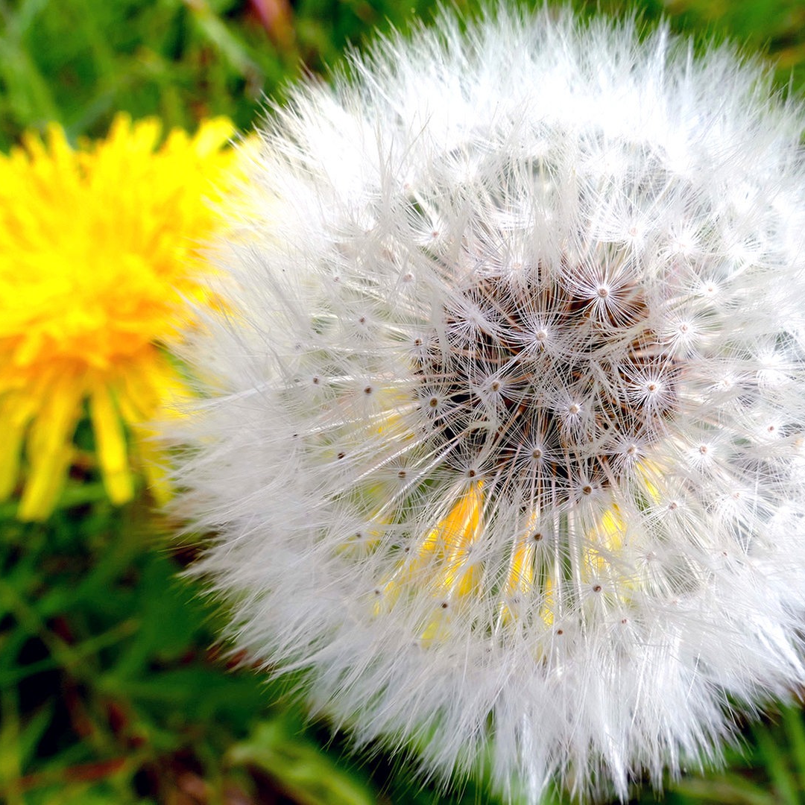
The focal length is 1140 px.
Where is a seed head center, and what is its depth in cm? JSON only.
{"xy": [546, 383], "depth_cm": 7.9}
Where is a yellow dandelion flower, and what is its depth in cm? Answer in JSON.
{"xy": [65, 297], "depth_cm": 9.5}
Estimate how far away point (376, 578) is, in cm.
8.2
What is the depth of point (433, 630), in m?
0.082
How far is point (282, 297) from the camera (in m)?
0.081
